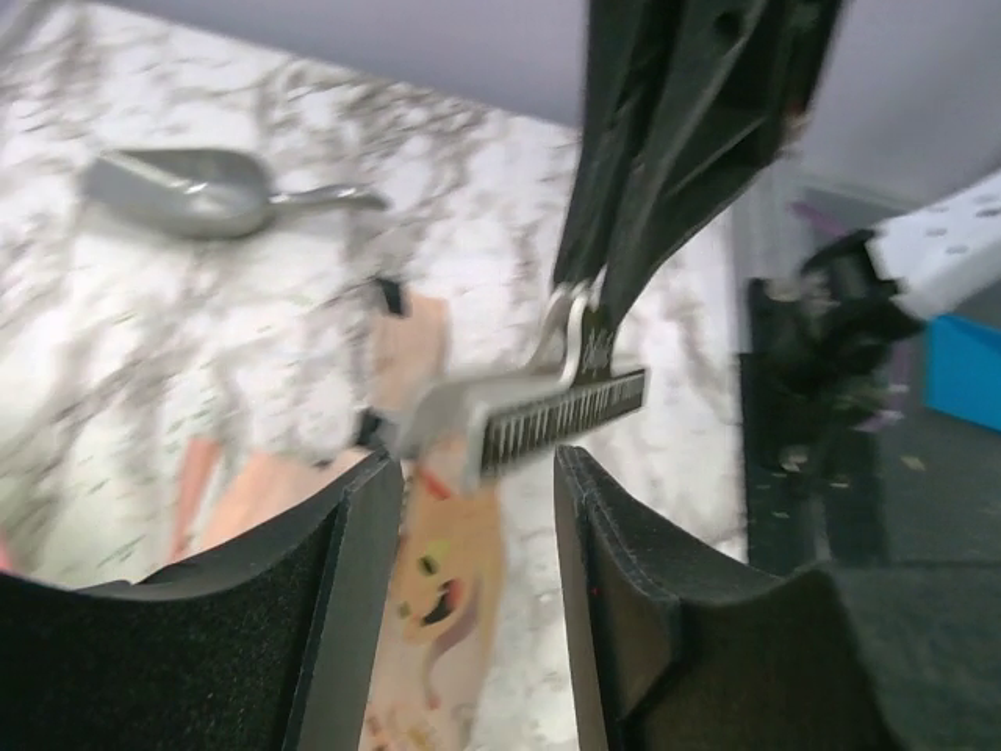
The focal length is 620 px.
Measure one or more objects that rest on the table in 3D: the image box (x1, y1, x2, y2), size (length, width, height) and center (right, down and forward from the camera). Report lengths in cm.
gray metal scoop: [81, 149, 389, 239]; [22.9, 7.2, 4.3]; [-21.2, -14.7, 51.1] cm

